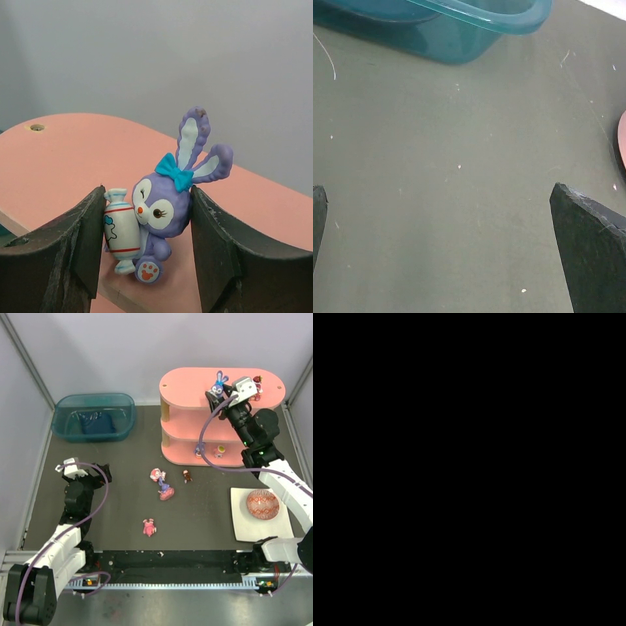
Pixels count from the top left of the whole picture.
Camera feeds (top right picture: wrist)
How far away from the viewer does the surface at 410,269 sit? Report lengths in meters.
0.263 m
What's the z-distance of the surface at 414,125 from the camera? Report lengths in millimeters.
325 mm
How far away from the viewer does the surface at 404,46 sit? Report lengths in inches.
14.0 in
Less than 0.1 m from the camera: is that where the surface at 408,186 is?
no
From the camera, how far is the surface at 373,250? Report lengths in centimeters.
25.8 cm
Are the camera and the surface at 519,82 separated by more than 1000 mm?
no
